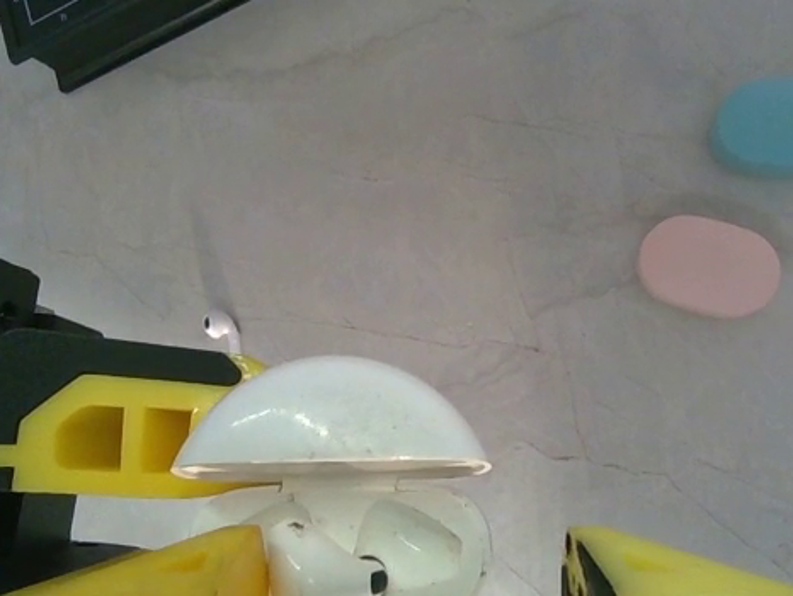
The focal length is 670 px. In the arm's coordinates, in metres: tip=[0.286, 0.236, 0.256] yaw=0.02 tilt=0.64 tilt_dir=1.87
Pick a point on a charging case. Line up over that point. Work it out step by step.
Charging case: at (378, 554)
Going straight down, the gripper lands at: (427, 547)
Gap right in the picture ≈ -0.007 m
Gap up in the picture ≈ -0.002 m
Picture right, in the arm's axes = (cos(yaw), sin(yaw)) = (cos(0.02), sin(0.02)) = (1.000, 0.020)
Picture up, in the arm's axes = (-sin(yaw), cos(yaw)) = (-0.020, 1.000)
Move = gap right · picture right + gap up · picture up = -0.007 · (1.000, 0.020) + (-0.002) · (-0.020, 1.000) = (-0.007, -0.002) m
Target = tip + move = (0.286, 0.236) + (-0.007, -0.002) = (0.279, 0.234) m
Length of the move = √((-0.007)² + (-0.002)²) = 0.007 m
Lined up before moving (within 0.02 m)? 0.007 < 0.02, so yes
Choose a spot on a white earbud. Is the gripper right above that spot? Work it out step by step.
White earbud: at (313, 576)
Going straight down, the gripper lands at: (427, 547)
Gap right in the picture ≈ -0.016 m
Gap up in the picture ≈ -0.005 m
Picture right, in the arm's axes = (cos(yaw), sin(yaw)) = (cos(0.02), sin(0.02)) = (1.000, 0.020)
Picture up, in the arm's axes = (-sin(yaw), cos(yaw)) = (-0.020, 1.000)
Move = gap right · picture right + gap up · picture up = -0.016 · (1.000, 0.020) + (-0.005) · (-0.020, 1.000) = (-0.016, -0.005) m
Target = tip + move = (0.286, 0.236) + (-0.016, -0.005) = (0.270, 0.231) m
Length of the move = √((-0.016)² + (-0.005)²) = 0.017 m
Lined up (within 0.02 m)? 0.017 < 0.02, so yes
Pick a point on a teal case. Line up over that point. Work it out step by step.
Teal case: at (787, 125)
Going straight down, the gripper lands at: (427, 547)
Gap right in the picture ≈ 0.127 m
Gap up in the picture ≈ 0.143 m
Picture right, in the arm's axes = (cos(yaw), sin(yaw)) = (cos(0.02), sin(0.02)) = (1.000, 0.020)
Picture up, in the arm's axes = (-sin(yaw), cos(yaw)) = (-0.020, 1.000)
Move = gap right · picture right + gap up · picture up = 0.127 · (1.000, 0.020) + 0.143 · (-0.020, 1.000) = (0.124, 0.146) m
Target = tip + move = (0.286, 0.236) + (0.124, 0.146) = (0.410, 0.382) m
Length of the move = √(0.124² + 0.146²) = 0.192 m
Lined up before moving (within 0.02 m)? 0.192 ≥ 0.02, so no
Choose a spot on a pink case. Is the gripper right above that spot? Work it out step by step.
Pink case: at (708, 264)
Going straight down, the gripper lands at: (427, 547)
Gap right in the picture ≈ 0.091 m
Gap up in the picture ≈ 0.083 m
Picture right, in the arm's axes = (cos(yaw), sin(yaw)) = (cos(0.02), sin(0.02)) = (1.000, 0.020)
Picture up, in the arm's axes = (-sin(yaw), cos(yaw)) = (-0.020, 1.000)
Move = gap right · picture right + gap up · picture up = 0.091 · (1.000, 0.020) + 0.083 · (-0.020, 1.000) = (0.089, 0.085) m
Target = tip + move = (0.286, 0.236) + (0.089, 0.085) = (0.375, 0.321) m
Length of the move = √(0.089² + 0.085²) = 0.123 m
Lined up (within 0.02 m)? 0.123 ≥ 0.02, so no
